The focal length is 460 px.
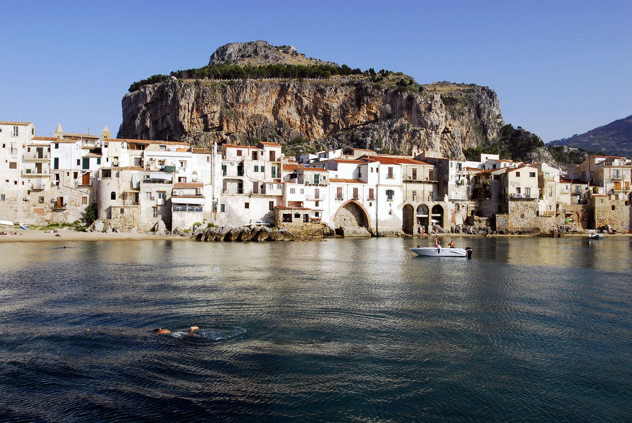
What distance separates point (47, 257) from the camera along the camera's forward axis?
3422 centimetres

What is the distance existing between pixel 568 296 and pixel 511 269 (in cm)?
952

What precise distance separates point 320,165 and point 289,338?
175 feet

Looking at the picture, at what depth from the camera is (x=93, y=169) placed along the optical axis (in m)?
54.1

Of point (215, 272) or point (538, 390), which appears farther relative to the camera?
point (215, 272)

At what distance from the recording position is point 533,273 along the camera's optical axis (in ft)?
97.7

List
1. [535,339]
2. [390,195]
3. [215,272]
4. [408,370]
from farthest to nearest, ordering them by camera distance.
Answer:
[390,195], [215,272], [535,339], [408,370]

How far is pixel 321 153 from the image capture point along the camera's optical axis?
245 ft

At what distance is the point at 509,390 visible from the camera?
11250 millimetres

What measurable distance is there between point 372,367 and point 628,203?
76.4 metres

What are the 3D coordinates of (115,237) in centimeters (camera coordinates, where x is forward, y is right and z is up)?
(4881, -2138, -277)

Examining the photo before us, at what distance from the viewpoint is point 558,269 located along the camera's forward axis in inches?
1254

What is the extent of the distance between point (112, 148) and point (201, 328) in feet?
149

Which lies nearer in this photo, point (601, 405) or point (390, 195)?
point (601, 405)

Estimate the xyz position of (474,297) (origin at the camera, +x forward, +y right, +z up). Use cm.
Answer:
(2183, 760, -411)

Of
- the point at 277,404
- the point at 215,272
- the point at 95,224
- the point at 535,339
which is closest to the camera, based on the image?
the point at 277,404

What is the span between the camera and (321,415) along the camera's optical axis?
32.4 ft

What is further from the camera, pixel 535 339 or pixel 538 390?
pixel 535 339

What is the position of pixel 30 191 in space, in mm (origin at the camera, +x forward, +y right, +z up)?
(52625, -32949, 2257)

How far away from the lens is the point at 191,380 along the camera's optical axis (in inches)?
448

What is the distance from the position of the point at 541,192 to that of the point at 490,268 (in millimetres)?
43347

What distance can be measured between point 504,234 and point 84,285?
190 feet

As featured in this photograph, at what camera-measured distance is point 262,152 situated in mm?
58562
